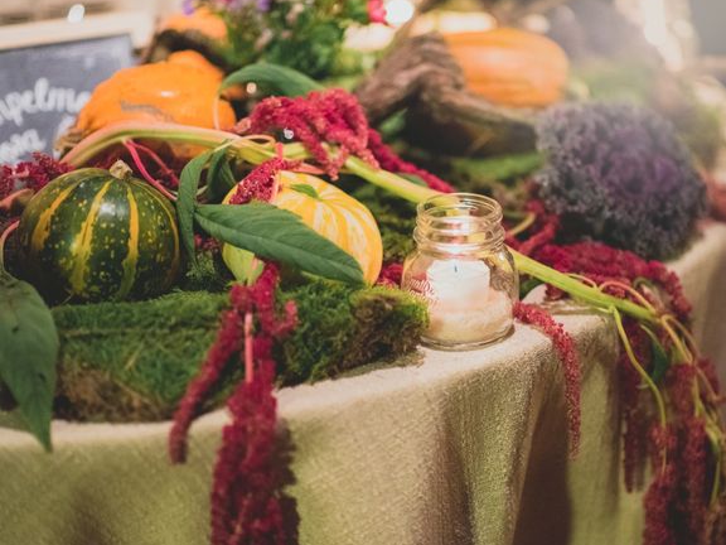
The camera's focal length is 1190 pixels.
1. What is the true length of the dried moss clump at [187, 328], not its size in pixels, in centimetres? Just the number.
27.9
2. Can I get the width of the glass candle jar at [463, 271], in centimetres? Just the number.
9.5
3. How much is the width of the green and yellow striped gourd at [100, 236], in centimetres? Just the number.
12.8
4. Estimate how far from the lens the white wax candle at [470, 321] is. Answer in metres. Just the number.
0.981
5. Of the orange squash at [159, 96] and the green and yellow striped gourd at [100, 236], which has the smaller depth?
green and yellow striped gourd
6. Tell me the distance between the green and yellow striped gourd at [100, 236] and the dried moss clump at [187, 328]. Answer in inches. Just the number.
4.4
